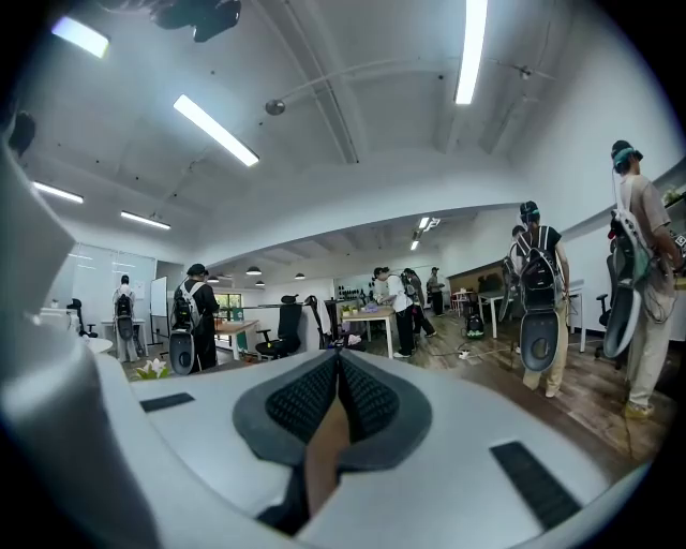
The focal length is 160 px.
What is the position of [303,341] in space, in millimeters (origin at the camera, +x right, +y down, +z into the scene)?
(-576, 1117, 2401)

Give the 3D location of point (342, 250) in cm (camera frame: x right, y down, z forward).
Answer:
(6.7, -65.9, 514.8)

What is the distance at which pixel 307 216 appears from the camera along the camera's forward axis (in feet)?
9.128

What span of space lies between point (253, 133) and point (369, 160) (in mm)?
1989

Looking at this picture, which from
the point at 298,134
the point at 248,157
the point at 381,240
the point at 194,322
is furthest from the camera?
the point at 381,240

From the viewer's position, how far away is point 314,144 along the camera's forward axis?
2.302 meters

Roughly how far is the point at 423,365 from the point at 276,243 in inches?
124.56

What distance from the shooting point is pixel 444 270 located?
5.205m

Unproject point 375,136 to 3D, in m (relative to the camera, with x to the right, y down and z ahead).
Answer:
(0.578, -2.194, 2.164)

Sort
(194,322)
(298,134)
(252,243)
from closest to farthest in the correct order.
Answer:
1. (194,322)
2. (298,134)
3. (252,243)

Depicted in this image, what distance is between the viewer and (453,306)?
515.7 cm

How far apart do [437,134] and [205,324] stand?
4.250m

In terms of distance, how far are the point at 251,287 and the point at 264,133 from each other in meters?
5.195

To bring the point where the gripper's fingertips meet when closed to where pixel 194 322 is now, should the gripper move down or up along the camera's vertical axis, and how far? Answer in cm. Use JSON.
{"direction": "down", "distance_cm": 48.9}

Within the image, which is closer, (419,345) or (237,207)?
(419,345)

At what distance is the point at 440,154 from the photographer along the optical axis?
214.6 cm

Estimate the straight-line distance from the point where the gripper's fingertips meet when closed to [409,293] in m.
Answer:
2.611

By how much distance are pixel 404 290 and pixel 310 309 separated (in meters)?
1.518

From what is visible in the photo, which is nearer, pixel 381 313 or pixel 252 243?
pixel 381 313

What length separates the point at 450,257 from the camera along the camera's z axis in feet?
16.526

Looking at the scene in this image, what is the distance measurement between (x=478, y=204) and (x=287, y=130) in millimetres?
3142

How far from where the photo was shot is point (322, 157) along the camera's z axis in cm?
261.4

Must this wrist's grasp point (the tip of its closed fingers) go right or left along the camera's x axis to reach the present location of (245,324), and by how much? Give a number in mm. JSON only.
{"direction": "left", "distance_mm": 1440}

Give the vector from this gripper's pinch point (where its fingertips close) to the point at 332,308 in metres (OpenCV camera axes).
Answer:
(-0.107, 0.515, 2.303)

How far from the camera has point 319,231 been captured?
267.1 cm

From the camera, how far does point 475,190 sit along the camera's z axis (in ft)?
6.356
